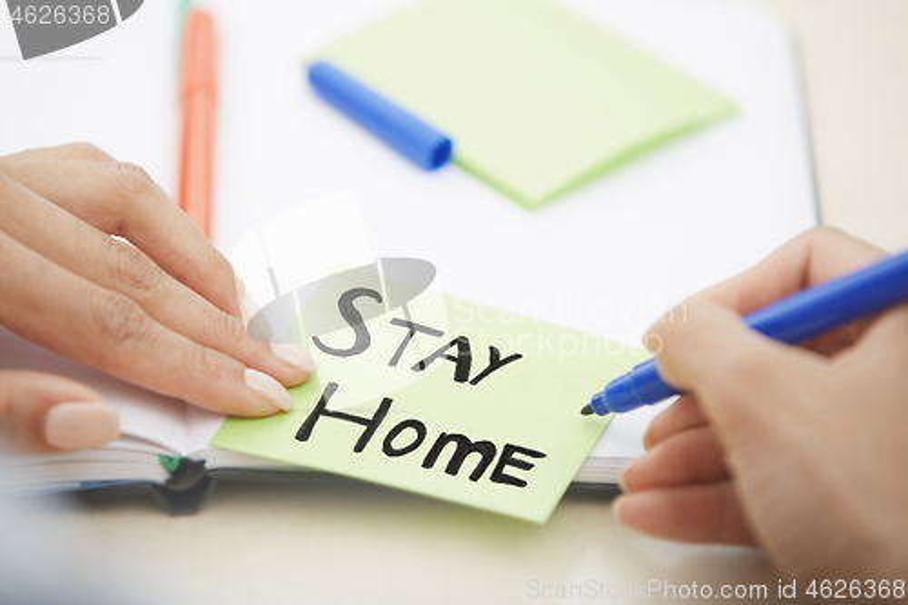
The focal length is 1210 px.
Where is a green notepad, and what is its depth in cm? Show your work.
Location: (451, 407)
Opposite edges: (222, 426), (643, 357)
Size in the image = sqrt((643 - 222)^2 + (426 - 357)^2) = 427 px
Actual size: about 9.2 cm
Depth = focal length * actual size / size in the image = 1210 * 9.2 / 427 = 26.1 cm
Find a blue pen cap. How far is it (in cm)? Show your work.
Location: (382, 117)
Opposite edges: (309, 68), (447, 160)
Size in the image = sqrt((447 - 309)^2 + (160 - 68)^2) = 166 px
Actual size: about 4.7 cm
Depth = focal length * actual size / size in the image = 1210 * 4.7 / 166 = 34.3 cm
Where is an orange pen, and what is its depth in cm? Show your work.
Location: (197, 119)
Opposite edges: (198, 9), (206, 235)
Size in the image = sqrt((206 - 198)^2 + (235 - 9)^2) = 226 px
Actual size: about 6.3 cm
Depth = focal length * actual size / size in the image = 1210 * 6.3 / 226 = 33.7 cm
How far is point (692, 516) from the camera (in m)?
0.233
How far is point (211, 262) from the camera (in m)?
0.279
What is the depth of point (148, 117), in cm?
34.7
